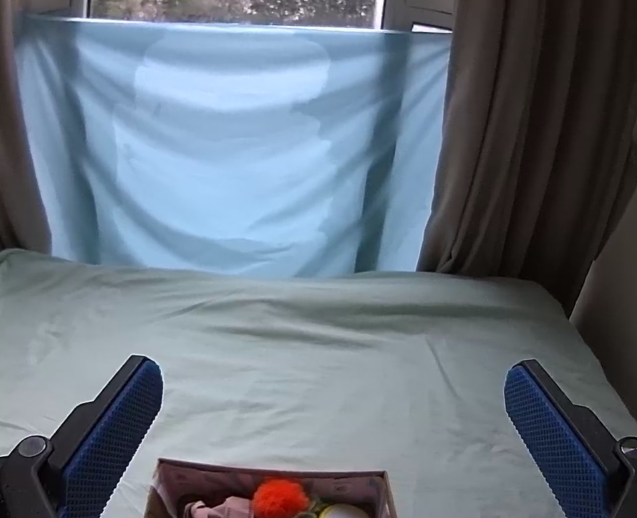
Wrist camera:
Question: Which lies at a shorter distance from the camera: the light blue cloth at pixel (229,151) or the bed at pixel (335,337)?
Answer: bed

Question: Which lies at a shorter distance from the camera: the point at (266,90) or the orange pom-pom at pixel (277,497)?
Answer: orange pom-pom at pixel (277,497)

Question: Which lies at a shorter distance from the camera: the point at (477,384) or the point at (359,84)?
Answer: point at (477,384)

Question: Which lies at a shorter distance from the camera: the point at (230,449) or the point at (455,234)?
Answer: point at (230,449)

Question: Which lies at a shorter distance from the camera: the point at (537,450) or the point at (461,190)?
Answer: point at (537,450)

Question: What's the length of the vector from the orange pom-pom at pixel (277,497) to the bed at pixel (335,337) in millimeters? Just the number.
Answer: 411

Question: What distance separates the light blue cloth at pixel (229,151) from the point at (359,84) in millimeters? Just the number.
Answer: 372

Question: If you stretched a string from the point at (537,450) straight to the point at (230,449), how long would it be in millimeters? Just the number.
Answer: 584

